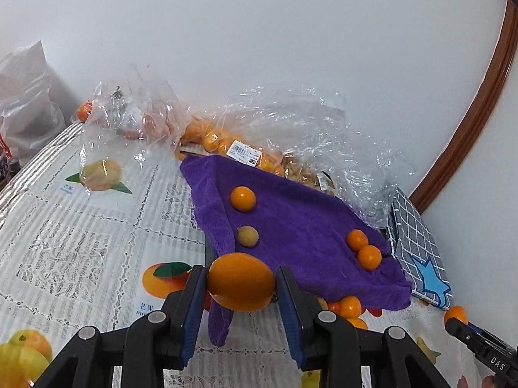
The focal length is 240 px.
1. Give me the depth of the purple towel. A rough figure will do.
The distance from the camera to the purple towel is 37 centimeters.
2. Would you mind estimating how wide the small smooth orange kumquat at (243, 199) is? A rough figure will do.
Side to side, the width of the small smooth orange kumquat at (243, 199) is about 4 centimeters.
